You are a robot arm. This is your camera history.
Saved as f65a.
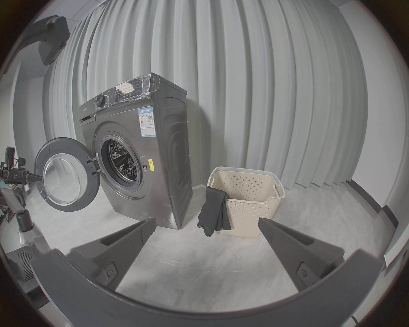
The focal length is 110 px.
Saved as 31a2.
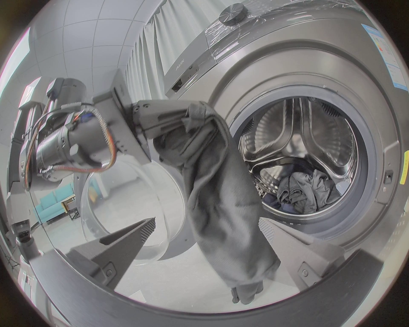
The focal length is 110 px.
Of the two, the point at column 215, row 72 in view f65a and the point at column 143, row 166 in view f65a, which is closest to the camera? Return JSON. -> {"answer": "point at column 143, row 166 in view f65a"}
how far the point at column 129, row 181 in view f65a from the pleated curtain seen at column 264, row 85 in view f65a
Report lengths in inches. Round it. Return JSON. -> {"answer_in": 46}
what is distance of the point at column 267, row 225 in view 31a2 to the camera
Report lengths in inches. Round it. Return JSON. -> {"answer_in": 3}
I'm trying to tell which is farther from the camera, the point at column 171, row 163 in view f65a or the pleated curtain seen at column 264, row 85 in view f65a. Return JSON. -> {"answer": "pleated curtain seen at column 264, row 85 in view f65a"}
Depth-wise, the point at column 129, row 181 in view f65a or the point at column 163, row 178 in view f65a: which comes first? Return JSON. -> {"answer": "point at column 163, row 178 in view f65a"}
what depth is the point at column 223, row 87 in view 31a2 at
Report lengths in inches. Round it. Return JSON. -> {"answer_in": 8}
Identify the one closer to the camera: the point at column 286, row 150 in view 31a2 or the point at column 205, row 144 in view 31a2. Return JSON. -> {"answer": "point at column 205, row 144 in view 31a2"}
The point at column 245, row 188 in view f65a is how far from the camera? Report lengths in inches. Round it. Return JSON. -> {"answer_in": 28}
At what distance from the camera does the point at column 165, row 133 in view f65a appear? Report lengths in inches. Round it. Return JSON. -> {"answer_in": 17}
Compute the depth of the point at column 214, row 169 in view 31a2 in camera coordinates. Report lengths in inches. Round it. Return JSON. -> {"answer_in": 4}
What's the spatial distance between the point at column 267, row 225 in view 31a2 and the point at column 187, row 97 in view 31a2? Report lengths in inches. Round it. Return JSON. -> {"answer_in": 13}
